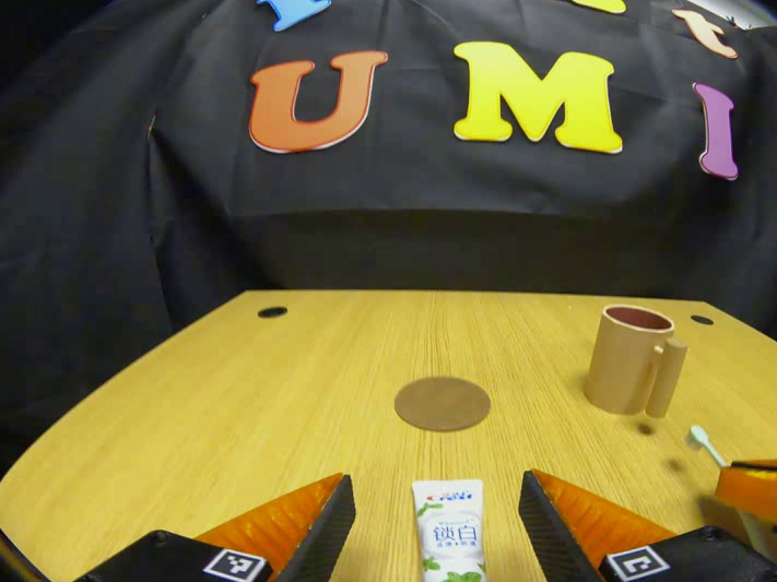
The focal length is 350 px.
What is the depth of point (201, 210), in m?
0.541
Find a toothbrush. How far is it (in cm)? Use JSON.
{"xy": [705, 441], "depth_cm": 21.2}
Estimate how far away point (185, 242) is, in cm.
56.2
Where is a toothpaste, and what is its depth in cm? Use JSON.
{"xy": [451, 572], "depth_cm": 14.3}
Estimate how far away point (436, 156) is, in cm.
55.1
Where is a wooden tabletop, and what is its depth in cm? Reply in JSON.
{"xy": [271, 417], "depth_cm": 28.5}
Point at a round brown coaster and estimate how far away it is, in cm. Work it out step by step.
Location: (443, 403)
Endpoints: (395, 404), (491, 404)
Span in pixels = 491 − 395 = 96 px
Real span ≈ 9.0 cm
Depth = focal length × real span ÷ span in pixels = 350 × 9.0 ÷ 96 = 32.8 cm
